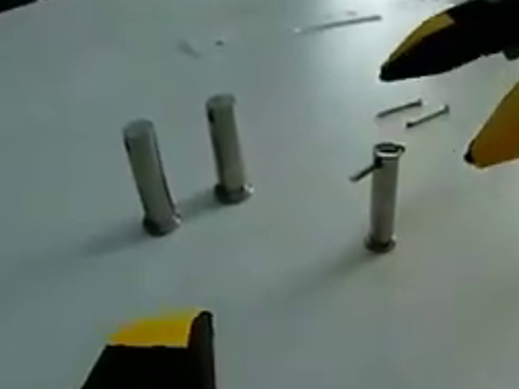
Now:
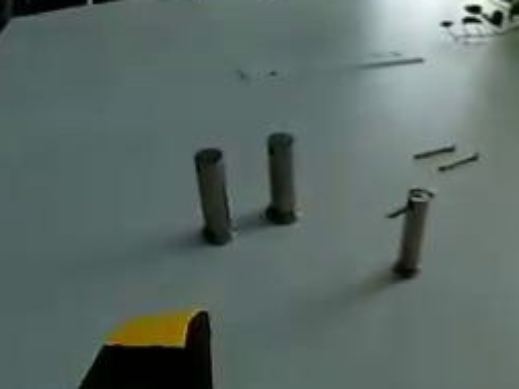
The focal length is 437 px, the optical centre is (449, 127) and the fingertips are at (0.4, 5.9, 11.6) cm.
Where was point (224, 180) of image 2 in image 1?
[159, 158]
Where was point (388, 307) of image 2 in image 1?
[364, 286]
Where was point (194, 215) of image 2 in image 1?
[134, 203]
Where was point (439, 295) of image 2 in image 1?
[421, 267]
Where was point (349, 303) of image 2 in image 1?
[320, 286]
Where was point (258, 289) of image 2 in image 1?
[217, 279]
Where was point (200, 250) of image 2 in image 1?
[143, 242]
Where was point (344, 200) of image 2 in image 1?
[303, 169]
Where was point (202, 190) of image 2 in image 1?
[136, 172]
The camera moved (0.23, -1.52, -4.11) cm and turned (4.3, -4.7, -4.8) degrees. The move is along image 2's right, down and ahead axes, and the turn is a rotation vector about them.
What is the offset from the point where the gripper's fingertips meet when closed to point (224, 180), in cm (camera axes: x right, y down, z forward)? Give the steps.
Same point in image 1: (159, 158)
Lens distortion: too large to triangulate
Estimated depth ≈ 25.3 cm
Right of the camera ≈ -14.5 cm
Down from the camera ≈ 3.4 cm
From the fingertips = (right, down, depth) - fingertips = (-14.5, 3.4, 25.3) - (0.4, 5.9, 11.6) = (-14.9, -2.5, 13.7) cm
Between the fingers? no
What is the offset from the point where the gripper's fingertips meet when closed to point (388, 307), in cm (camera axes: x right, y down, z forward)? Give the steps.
Same point in image 1: (364, 286)
Lens distortion: too large to triangulate
Estimated depth ≈ 25.1 cm
Right of the camera ≈ -3.8 cm
Down from the camera ≈ 11.1 cm
From the fingertips = (right, down, depth) - fingertips = (-3.8, 11.1, 25.1) - (0.4, 5.9, 11.6) = (-4.2, 5.2, 13.5) cm
Between the fingers? no
